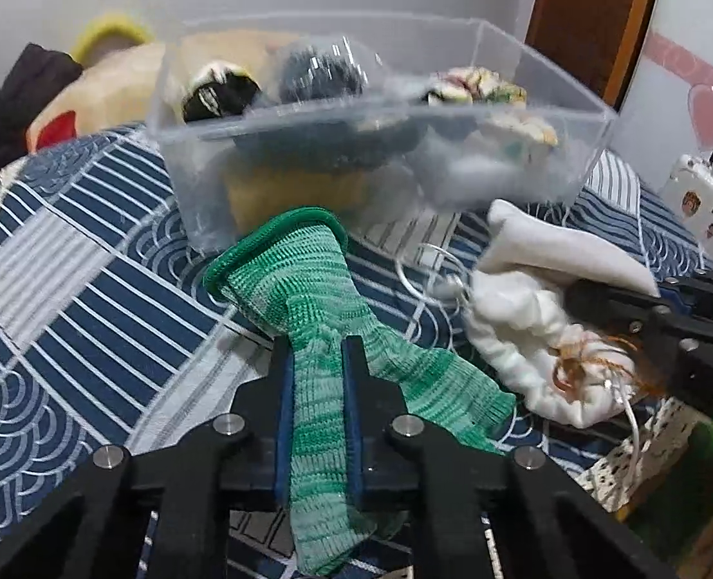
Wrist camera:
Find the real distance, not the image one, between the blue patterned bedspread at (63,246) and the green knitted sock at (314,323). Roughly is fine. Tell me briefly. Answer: Straight line: 0.15 meters.
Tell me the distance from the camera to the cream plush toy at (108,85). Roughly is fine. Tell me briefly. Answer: About 0.43 meters from the camera.
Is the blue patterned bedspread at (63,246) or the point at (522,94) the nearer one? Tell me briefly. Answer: The blue patterned bedspread at (63,246) is the nearer one.
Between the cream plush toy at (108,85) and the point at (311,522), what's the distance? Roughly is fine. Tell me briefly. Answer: Around 0.59 meters.
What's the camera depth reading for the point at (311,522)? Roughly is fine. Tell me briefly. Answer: I'd say 0.09 meters.
